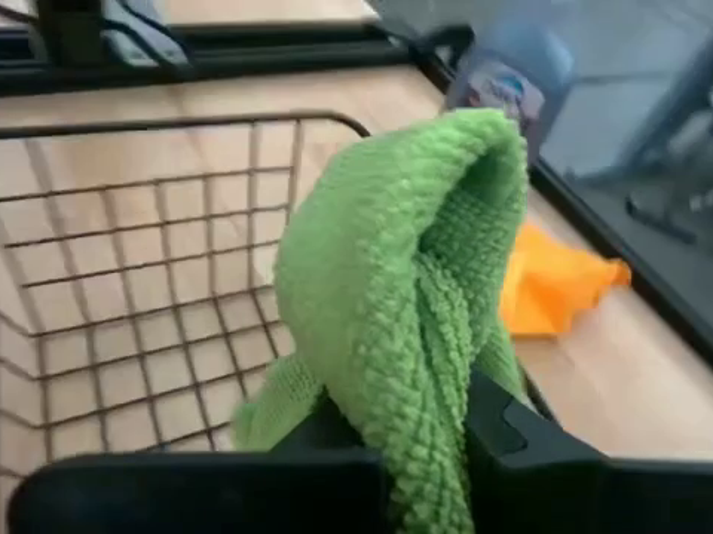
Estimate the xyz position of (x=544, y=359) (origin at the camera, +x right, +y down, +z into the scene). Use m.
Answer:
(0.137, 0.067, 0.346)

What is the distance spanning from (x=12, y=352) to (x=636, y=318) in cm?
44.1

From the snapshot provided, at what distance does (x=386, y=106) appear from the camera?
0.502 m

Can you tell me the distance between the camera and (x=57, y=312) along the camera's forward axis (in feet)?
0.935

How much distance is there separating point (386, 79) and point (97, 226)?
0.346 m

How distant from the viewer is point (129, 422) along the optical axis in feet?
0.837

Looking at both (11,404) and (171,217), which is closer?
(11,404)

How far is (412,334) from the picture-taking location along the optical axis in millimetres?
68

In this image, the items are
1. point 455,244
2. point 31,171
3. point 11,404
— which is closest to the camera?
point 455,244

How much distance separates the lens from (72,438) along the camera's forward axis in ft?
0.801

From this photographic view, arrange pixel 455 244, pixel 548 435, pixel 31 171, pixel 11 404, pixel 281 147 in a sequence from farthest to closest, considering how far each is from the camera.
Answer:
pixel 281 147
pixel 31 171
pixel 11 404
pixel 455 244
pixel 548 435

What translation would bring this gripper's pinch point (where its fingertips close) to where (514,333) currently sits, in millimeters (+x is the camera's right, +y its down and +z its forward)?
(101, 28, 234)

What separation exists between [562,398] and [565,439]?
0.299m

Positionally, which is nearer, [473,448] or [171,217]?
[473,448]

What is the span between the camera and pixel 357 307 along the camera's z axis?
0.069m

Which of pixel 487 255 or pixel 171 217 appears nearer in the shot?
pixel 487 255

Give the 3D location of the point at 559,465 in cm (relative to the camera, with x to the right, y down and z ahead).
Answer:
(1.9, 1.8, 4.3)

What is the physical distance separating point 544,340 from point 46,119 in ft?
1.384

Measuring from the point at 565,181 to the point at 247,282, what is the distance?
325mm

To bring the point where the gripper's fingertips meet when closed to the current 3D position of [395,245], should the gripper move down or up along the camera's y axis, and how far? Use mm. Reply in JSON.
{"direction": "up", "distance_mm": 22}

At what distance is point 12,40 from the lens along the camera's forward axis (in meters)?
0.392

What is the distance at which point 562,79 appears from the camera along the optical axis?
36.9cm

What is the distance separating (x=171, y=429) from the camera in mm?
257

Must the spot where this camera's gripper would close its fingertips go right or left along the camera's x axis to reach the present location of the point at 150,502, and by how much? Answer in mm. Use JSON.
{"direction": "left", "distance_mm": 27}

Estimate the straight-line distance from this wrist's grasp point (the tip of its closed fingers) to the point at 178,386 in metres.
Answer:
0.204

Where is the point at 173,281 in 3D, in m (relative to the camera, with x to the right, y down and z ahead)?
(-0.119, 0.009, 0.314)

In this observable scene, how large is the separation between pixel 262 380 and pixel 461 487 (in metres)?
0.237
